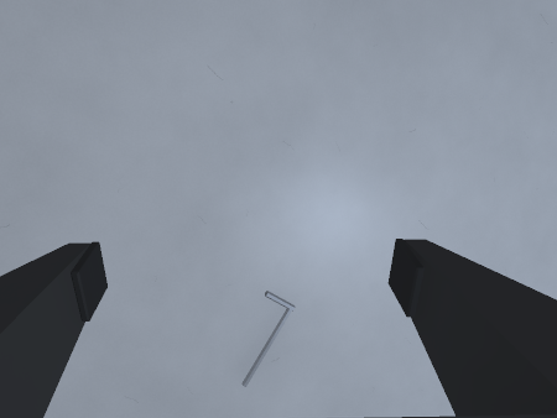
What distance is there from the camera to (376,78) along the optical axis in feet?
0.702

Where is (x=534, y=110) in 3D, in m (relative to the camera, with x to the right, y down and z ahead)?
(0.167, -0.065, 0.257)

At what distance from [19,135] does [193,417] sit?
167mm

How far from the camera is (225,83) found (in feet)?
0.607

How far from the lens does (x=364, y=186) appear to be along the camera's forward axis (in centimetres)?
22.2

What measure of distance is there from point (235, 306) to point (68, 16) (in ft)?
0.529

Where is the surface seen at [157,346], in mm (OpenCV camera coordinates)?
(-62, 71, 195)

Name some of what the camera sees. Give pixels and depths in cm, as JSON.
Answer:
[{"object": "hex key", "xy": [274, 334], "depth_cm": 21.3}]

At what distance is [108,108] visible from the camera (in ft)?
0.552

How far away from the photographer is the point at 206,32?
0.178 meters

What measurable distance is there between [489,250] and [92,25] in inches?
10.55

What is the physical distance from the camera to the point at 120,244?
0.590ft

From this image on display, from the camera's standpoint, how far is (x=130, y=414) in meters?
0.195

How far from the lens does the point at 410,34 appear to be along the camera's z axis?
0.217 metres
